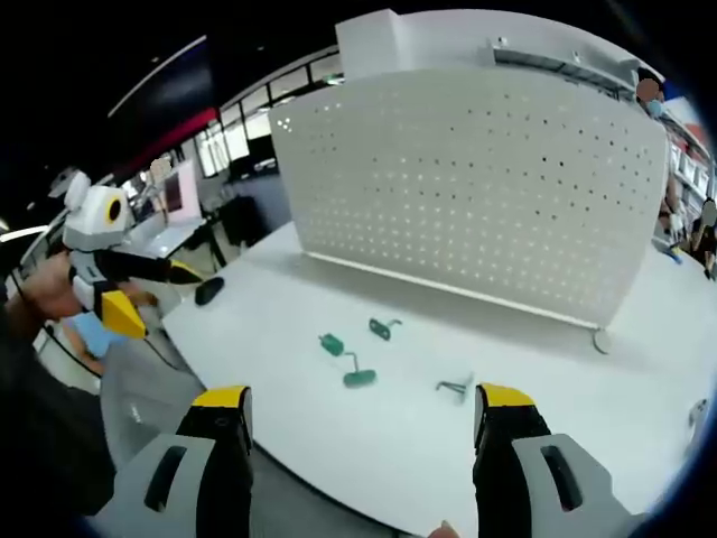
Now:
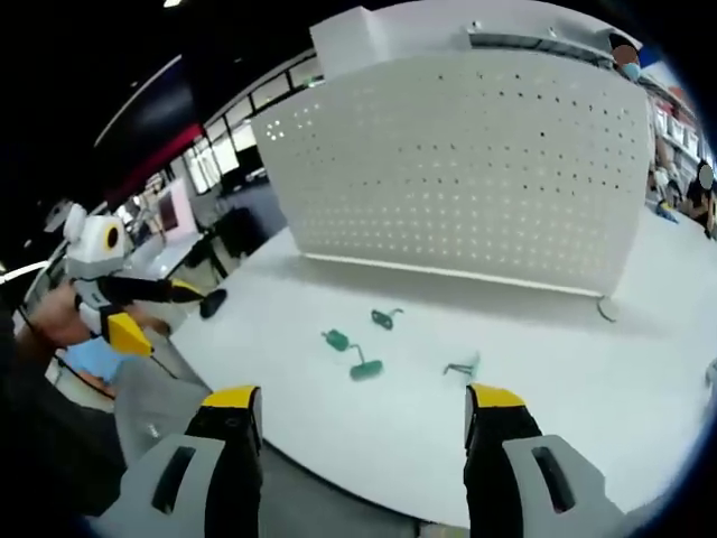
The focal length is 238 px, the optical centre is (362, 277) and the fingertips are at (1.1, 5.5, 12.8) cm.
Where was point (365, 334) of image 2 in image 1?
[362, 342]
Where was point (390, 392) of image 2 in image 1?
[384, 404]
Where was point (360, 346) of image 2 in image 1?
[356, 353]
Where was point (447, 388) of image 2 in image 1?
[440, 404]
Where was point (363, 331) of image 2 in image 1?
[360, 339]
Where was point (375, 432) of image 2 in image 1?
[365, 441]
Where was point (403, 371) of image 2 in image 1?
[398, 383]
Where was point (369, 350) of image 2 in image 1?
[364, 358]
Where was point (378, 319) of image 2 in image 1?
[375, 329]
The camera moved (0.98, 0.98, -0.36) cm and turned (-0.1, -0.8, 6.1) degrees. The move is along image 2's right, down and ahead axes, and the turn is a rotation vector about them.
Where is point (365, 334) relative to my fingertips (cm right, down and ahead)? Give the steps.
In image 1: (362, 342)
Lens distortion: small
Corrected for the turn = (362, 342) rotated by (0.1, 0.8, -6.1) degrees = (372, 341)
Parallax in x = 372 - 365 = 7 px, too small to triangulate
Estimated depth ≈ 36.3 cm
Right of the camera ≈ 0.4 cm
Down from the camera ≈ 8.9 cm
Offset = (right, down, depth) - fingertips = (0.4, 8.9, 36.3) - (1.1, 5.5, 12.8) = (-0.7, 3.4, 23.5) cm
Would the fingertips close on that exact spot? no
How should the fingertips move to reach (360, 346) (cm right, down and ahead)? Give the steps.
In image 1: (356, 353)
Lens distortion: small
Corrected for the turn = (356, 353) rotated by (0.1, 0.8, -6.1) degrees = (367, 353)
Parallax in x = 367 - 360 = 7 px, too small to triangulate
Estimated depth ≈ 34.8 cm
Right of the camera ≈ -0.4 cm
Down from the camera ≈ 10.3 cm
Offset = (right, down, depth) - fingertips = (-0.4, 10.3, 34.8) - (1.1, 5.5, 12.8) = (-1.5, 4.8, 22.0) cm
Would the fingertips close on that exact spot? no
